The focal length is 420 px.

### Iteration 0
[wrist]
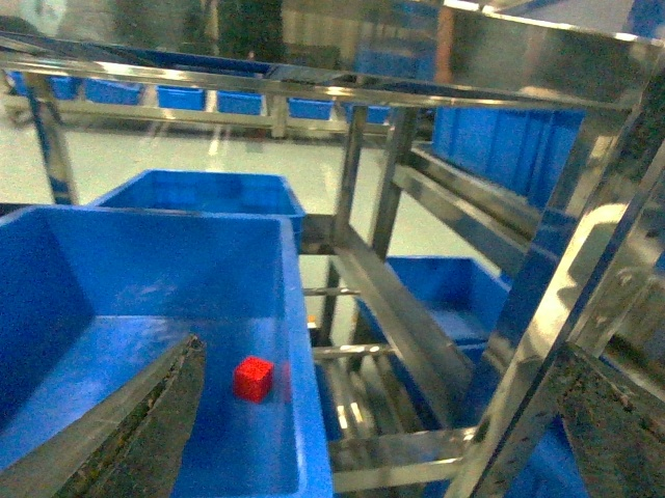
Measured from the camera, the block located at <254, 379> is 0.474 m away.
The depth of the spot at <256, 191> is 1.013 m.
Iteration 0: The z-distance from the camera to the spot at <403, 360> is 0.630 m.
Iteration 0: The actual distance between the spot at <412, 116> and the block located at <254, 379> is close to 0.679 m.

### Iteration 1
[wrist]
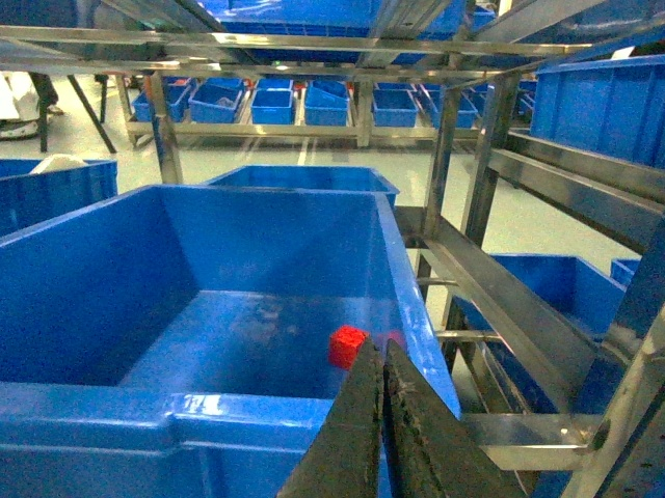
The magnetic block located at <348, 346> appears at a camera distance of 0.474 m.
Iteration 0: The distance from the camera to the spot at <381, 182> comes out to 0.993 m.
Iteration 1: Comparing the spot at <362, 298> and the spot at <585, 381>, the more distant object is the spot at <362, 298>.
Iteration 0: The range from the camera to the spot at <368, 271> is 0.912 m.
